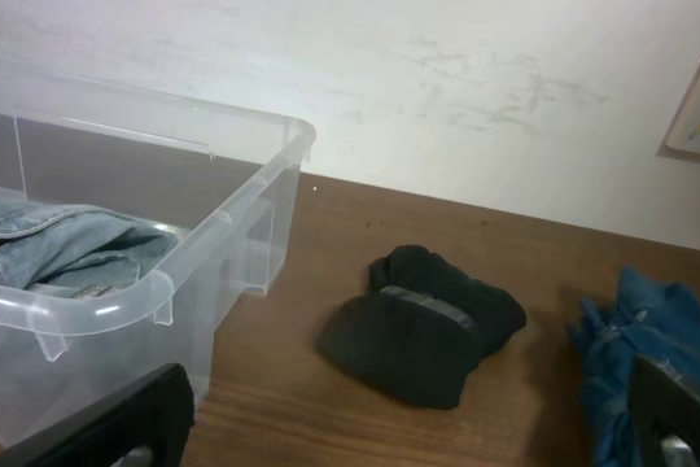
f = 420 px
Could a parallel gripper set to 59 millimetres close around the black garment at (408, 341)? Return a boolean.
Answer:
False
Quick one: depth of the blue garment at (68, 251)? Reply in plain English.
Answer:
Roughly 332 millimetres from the viewpoint.
